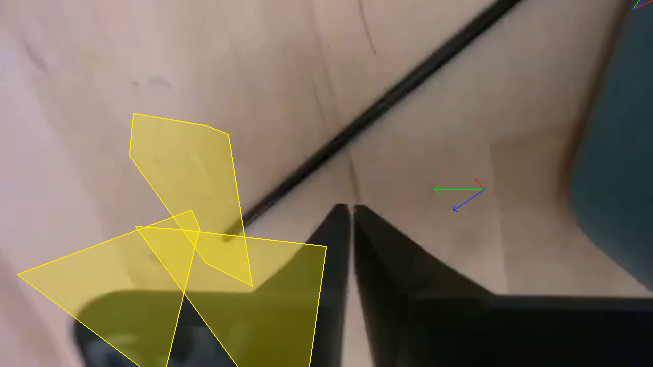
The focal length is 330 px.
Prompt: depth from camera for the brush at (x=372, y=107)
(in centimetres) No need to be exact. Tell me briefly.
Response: Approximately 11 cm.

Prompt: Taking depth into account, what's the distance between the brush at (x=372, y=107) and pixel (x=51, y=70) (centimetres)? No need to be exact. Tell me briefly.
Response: They're about 11 cm apart.

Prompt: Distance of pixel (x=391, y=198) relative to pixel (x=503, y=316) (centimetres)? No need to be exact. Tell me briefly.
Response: That's roughly 9 cm.

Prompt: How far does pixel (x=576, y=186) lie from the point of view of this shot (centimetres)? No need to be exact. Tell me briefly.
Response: That's 11 cm.

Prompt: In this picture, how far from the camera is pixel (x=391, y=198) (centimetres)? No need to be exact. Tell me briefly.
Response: I'd estimate 12 cm.

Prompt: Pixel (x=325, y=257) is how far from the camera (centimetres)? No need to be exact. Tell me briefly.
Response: About 7 cm from the camera.

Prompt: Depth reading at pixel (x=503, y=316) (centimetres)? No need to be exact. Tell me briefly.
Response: It's about 3 cm away.

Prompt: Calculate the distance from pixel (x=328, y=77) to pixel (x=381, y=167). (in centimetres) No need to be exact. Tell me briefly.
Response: Roughly 4 cm.

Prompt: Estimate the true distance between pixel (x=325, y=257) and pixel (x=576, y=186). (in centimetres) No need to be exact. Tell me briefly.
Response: That's roughly 10 cm.

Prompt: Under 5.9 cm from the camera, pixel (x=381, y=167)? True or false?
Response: False.

